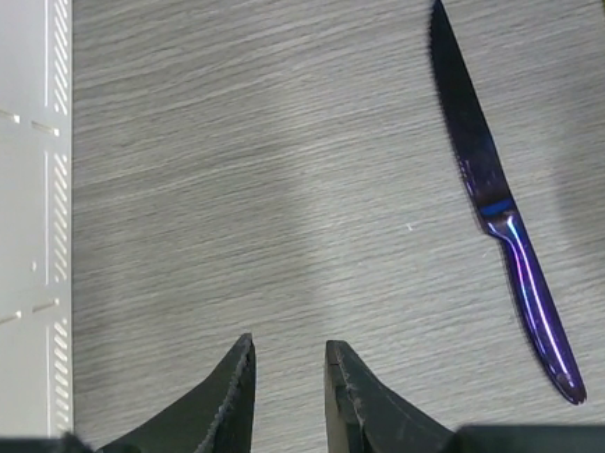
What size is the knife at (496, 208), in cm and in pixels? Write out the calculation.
True size: about 20.0 cm
Opposite edges: (429, 28), (567, 399)
Size in pixels = sqrt((567 - 429)^2 + (399 - 28)^2) = 396 px
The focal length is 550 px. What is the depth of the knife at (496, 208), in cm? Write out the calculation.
Distance = focal length * true size / size in pixels = 550 * 20.0 / 396 = 27.8 cm
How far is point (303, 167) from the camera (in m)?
0.27
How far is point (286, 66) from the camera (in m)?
0.27
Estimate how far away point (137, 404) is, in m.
0.28
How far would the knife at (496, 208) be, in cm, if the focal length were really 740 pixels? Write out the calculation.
Distance = focal length * true size / size in pixels = 740 * 20.0 / 396 = 37.4 cm
